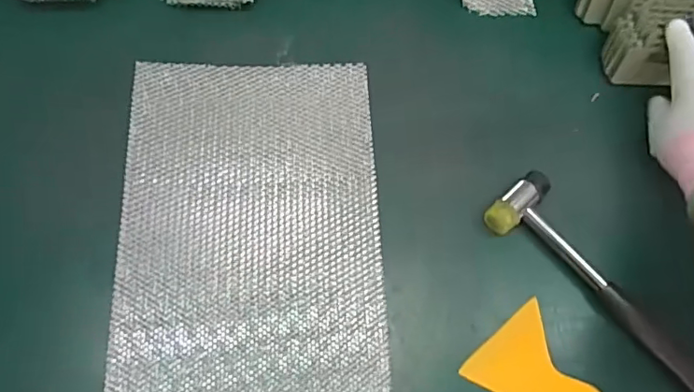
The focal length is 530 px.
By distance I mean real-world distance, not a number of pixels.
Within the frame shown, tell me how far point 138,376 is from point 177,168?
0.16 meters

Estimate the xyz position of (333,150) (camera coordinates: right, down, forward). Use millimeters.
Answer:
(-11, -39, 450)

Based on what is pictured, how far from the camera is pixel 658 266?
43.0 centimetres

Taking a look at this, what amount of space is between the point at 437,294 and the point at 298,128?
18.0 centimetres

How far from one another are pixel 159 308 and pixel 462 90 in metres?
0.32

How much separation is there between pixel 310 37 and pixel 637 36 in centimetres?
29.3

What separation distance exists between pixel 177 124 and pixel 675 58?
42.5 cm

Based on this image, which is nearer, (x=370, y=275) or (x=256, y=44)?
(x=370, y=275)

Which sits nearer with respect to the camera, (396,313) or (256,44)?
(396,313)

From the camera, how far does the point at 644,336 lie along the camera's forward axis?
0.40 meters

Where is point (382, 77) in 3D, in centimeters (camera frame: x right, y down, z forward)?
(3.2, -10.8, 48.2)

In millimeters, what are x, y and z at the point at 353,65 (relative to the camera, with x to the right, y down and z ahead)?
(6, -118, 480)

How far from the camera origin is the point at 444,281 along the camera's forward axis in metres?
0.42

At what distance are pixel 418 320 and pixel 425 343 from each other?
1.8 centimetres

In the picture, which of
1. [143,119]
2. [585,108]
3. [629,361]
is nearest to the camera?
[629,361]

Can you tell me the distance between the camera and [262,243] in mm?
420

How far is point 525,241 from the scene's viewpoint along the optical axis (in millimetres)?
439

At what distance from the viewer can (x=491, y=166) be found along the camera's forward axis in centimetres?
46.9

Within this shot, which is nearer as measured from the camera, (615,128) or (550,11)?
(615,128)

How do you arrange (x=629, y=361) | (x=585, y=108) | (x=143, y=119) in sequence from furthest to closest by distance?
1. (x=585, y=108)
2. (x=143, y=119)
3. (x=629, y=361)

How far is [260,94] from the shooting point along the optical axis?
467 millimetres

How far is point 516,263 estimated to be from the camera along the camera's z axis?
1.420ft

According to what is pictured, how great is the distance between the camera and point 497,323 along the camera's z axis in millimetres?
415
